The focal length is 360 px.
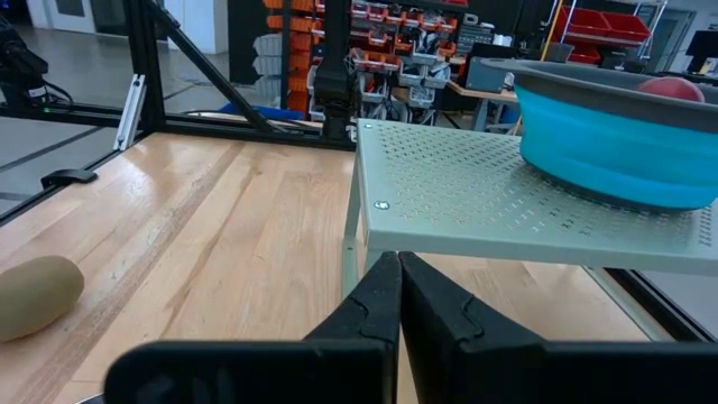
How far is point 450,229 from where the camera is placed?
0.670ft

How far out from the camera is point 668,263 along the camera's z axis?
0.21m

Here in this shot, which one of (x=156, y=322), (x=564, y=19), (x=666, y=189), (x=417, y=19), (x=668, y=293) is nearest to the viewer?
(x=666, y=189)

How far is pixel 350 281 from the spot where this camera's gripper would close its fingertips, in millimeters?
287

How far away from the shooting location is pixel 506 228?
0.701 ft

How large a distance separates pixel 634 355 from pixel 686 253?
0.809ft

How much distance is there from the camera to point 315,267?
1.320 feet

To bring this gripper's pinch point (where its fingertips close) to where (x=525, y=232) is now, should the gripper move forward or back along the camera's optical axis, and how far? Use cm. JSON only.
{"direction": "forward", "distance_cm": 10.2}

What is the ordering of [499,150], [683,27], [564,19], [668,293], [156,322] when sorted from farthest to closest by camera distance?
[683,27]
[564,19]
[668,293]
[499,150]
[156,322]

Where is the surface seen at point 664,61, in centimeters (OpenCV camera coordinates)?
(375.3, -176.3, 441.3)

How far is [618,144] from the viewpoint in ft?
0.74

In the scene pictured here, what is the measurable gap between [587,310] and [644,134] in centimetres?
24.8

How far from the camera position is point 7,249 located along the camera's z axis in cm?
36.7

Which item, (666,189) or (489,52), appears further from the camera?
(489,52)

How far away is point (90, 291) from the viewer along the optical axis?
0.33 m

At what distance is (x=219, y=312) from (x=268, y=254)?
0.10 metres

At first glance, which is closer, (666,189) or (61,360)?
(666,189)

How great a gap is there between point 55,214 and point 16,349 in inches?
8.41

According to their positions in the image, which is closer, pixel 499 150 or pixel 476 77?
pixel 499 150

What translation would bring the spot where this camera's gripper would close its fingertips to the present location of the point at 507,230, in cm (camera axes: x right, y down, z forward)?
(7.6, -0.3, 10.2)

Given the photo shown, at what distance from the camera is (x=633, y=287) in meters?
0.42

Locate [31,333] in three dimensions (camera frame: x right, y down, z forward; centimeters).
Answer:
(-26.1, 10.3, 28.5)

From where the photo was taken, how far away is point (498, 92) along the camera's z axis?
229.5 cm

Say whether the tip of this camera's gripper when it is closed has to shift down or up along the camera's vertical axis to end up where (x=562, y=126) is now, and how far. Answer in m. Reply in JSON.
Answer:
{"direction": "up", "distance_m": 0.072}

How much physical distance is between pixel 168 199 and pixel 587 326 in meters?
0.53

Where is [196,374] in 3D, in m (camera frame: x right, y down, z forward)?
(-0.016, 0.017, 0.035)

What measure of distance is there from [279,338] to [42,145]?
3.28 m
